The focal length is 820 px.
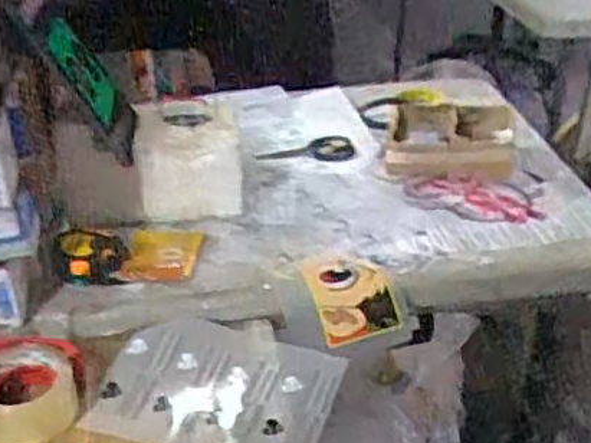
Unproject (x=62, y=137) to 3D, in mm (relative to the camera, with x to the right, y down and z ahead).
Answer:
(-278, -99, 971)

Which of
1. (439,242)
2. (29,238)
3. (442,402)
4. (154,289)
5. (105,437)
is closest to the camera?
(105,437)

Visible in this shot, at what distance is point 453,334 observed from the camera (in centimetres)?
148.0

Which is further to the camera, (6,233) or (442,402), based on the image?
(442,402)

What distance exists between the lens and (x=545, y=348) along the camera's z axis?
1.613m

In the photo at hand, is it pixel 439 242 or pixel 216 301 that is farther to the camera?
pixel 439 242

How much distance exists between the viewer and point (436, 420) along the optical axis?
1.498 meters

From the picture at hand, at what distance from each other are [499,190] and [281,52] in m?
1.478

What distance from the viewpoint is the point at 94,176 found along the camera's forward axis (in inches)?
40.38

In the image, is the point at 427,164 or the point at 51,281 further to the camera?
the point at 427,164

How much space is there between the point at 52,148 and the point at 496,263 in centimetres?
56.4

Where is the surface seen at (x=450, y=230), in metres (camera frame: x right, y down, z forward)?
(0.208, 0.014, 1.109)

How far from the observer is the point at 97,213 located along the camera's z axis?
3.501 ft

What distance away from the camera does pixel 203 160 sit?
107.9 cm

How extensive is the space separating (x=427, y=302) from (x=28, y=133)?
51.4 cm

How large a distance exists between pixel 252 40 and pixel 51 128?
4.359 feet

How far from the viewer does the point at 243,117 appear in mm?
1471

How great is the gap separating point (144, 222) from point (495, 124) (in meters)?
0.555

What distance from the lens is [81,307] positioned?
0.932m

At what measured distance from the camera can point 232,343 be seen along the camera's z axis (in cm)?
92.4

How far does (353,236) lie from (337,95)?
1.437 ft

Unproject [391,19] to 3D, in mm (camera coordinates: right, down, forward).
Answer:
(319, -671, 2823)

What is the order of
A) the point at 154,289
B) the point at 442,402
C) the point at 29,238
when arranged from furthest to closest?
the point at 442,402, the point at 154,289, the point at 29,238
